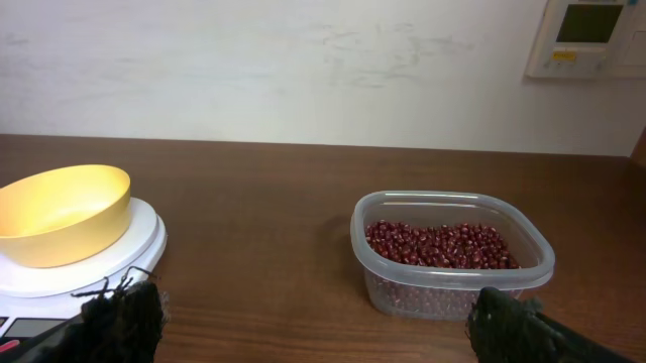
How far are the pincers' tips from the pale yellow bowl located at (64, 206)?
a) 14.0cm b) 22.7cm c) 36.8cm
c
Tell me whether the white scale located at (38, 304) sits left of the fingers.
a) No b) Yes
b
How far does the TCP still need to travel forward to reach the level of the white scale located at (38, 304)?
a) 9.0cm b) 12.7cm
b
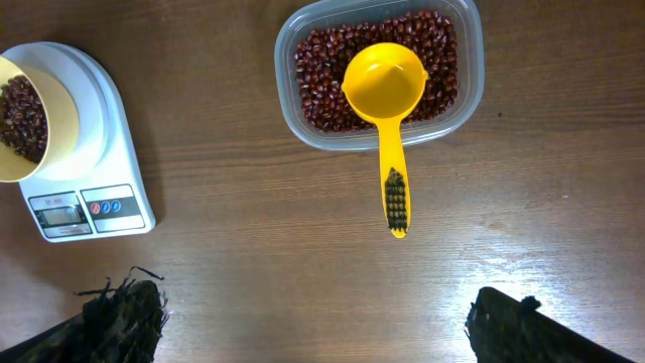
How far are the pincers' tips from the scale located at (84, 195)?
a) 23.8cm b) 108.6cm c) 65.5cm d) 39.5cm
d
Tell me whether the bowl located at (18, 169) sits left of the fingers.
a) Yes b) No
a
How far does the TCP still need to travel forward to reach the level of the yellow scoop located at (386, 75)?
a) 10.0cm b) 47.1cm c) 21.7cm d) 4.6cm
c
